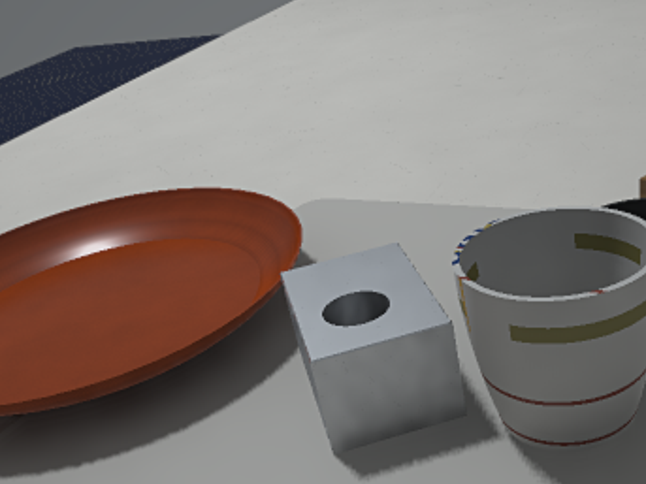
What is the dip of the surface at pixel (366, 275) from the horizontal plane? 0 deg
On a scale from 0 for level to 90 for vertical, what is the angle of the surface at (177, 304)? 0 deg
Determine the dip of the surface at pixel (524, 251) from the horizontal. 86 deg
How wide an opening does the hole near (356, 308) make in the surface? 2.1 centimeters
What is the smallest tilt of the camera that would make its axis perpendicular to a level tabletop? 66 deg
